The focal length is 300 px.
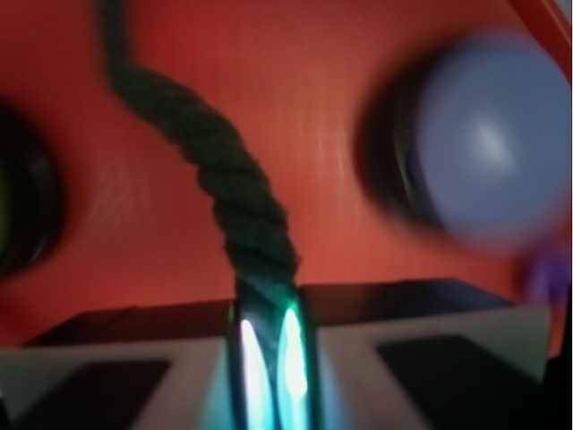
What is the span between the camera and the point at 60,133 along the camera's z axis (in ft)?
0.363

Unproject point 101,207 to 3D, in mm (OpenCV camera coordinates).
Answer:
(-69, -5, 118)

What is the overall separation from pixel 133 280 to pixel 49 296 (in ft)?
0.135

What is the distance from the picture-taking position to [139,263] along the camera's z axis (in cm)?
12.3

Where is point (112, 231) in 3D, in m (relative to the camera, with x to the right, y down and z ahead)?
(-0.066, 0.005, 0.120)

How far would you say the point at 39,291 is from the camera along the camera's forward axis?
12.4 cm

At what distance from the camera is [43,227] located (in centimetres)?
11.3

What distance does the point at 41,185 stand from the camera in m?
0.109

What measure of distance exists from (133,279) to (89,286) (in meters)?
0.020

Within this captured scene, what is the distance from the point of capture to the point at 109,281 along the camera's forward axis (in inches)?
4.87

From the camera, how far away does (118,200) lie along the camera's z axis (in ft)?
0.385

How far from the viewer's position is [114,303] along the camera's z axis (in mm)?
126

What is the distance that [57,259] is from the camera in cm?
12.1

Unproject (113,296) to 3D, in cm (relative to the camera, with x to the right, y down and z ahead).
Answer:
(-6.9, 3.4, 12.5)

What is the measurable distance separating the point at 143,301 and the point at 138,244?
2.6 cm
